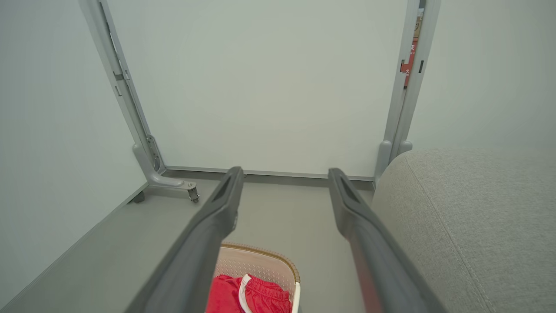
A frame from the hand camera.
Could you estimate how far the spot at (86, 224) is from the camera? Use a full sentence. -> In camera coordinates, the spot at (86, 224) has a depth of 64 cm.
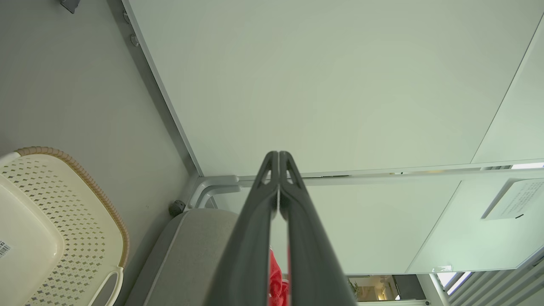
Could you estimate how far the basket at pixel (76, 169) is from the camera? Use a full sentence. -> In camera coordinates, the basket at pixel (76, 169) has a depth of 33 cm.
